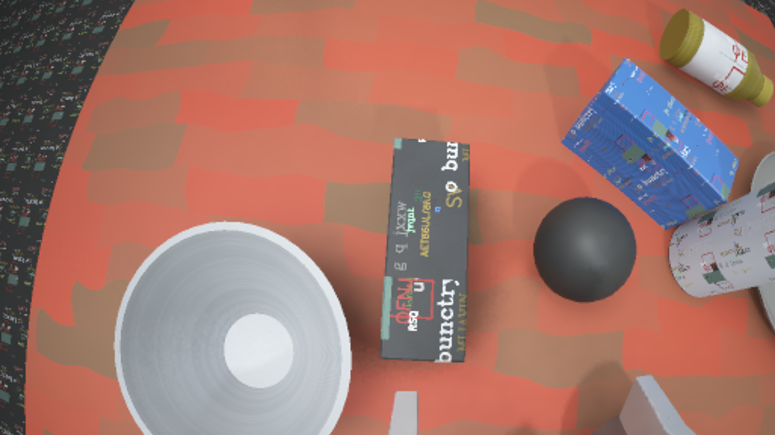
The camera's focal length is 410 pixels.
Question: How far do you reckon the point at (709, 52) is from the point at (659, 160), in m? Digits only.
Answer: 0.145

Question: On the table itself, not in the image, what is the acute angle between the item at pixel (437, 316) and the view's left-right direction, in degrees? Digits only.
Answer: 86

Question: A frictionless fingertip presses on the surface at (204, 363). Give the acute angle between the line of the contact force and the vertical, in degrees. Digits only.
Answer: 58

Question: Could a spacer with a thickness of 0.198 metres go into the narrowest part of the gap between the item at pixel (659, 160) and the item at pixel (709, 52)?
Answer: Nope

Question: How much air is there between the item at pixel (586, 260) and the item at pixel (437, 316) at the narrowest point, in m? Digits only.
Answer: 0.041

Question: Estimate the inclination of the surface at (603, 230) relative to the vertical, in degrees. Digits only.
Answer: 80

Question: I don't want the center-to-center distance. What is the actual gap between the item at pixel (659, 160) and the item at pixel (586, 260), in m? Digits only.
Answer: 0.038

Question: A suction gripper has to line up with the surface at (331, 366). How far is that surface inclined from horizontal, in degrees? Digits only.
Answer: 61

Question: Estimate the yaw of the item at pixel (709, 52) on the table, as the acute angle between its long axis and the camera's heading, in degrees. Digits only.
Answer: 70

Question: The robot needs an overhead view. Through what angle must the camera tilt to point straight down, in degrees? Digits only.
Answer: 17

